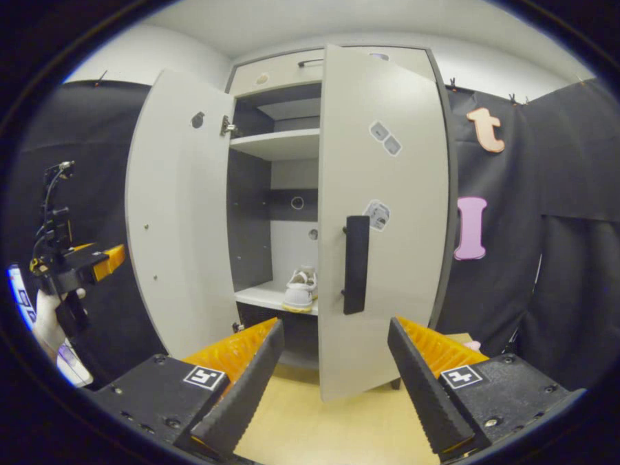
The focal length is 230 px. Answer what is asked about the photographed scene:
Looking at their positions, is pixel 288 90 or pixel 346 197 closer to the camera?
pixel 346 197

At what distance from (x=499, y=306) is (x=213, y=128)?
1421 mm

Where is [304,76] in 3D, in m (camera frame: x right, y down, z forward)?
(-0.024, -0.409, 0.390)

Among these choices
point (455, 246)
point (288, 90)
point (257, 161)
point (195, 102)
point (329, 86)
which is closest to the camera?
point (329, 86)

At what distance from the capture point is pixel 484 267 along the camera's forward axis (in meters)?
0.792

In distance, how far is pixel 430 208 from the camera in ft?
1.121

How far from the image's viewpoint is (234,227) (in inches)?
21.96

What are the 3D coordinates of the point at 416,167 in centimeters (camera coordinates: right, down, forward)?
(17.5, -12.5, 32.3)

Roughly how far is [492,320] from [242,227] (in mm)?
1275

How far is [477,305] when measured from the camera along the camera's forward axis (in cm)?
81.0

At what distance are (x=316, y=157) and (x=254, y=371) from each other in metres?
0.694

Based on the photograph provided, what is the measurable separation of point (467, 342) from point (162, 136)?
1.267 metres

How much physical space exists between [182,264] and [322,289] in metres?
0.278

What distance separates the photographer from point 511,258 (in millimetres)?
728

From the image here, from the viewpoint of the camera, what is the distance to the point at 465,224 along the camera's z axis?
2.682 ft

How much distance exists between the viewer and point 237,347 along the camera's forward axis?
10.6 centimetres

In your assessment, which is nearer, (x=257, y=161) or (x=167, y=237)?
(x=167, y=237)

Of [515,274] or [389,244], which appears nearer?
[389,244]

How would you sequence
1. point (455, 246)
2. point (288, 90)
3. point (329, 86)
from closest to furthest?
point (329, 86) < point (288, 90) < point (455, 246)

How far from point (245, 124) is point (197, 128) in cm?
19.6

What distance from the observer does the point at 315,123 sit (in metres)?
0.670

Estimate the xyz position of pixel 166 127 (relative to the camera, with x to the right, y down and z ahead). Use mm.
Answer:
(-263, -212, 289)

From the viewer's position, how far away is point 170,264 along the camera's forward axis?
34.5 cm
